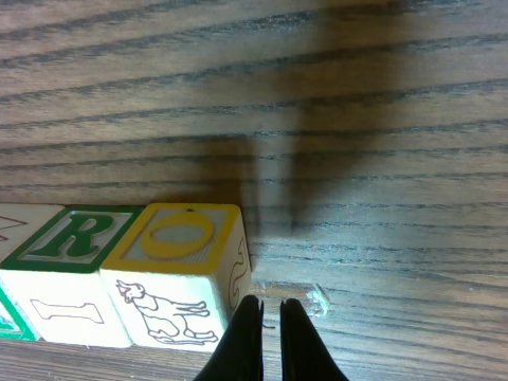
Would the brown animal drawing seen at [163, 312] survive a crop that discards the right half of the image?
yes

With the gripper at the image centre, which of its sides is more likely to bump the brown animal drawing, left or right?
left

